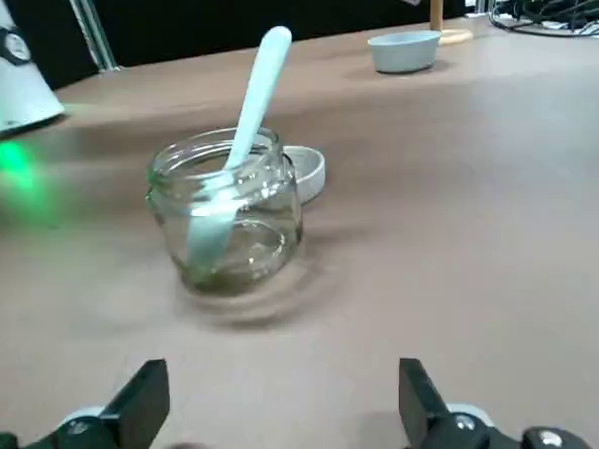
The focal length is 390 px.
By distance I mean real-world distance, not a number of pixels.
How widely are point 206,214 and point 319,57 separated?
2.580 feet

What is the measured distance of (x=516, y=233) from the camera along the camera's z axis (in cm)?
22.8

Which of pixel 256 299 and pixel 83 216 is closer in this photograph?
pixel 256 299

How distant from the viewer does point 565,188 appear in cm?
26.2

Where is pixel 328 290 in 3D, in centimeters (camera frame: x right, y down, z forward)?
(1.6, 3.6, 21.1)

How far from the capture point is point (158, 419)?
0.130 m

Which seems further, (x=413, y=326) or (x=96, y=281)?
(x=96, y=281)

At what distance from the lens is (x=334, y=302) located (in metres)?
0.203

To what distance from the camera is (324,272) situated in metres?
0.225

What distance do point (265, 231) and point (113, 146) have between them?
14.95 inches

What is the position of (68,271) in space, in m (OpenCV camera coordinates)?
(-0.157, 0.032, 0.268)

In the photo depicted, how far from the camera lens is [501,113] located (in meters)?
0.407

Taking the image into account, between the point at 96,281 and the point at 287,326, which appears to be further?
the point at 96,281

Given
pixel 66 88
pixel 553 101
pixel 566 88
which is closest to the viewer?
pixel 553 101

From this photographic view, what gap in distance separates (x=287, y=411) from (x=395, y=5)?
3.964 feet

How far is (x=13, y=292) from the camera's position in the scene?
25.6cm

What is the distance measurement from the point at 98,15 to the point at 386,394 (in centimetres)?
139.8

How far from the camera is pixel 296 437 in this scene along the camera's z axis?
14.5 centimetres

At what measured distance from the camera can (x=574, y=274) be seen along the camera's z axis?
0.630ft

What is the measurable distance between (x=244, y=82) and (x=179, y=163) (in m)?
0.562

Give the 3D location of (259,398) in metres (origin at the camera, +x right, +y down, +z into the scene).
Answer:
(-0.017, 0.072, 0.162)

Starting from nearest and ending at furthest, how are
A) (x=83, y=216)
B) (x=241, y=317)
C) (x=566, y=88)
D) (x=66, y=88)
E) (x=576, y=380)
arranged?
(x=576, y=380)
(x=241, y=317)
(x=83, y=216)
(x=566, y=88)
(x=66, y=88)

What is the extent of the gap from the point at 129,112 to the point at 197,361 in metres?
0.605
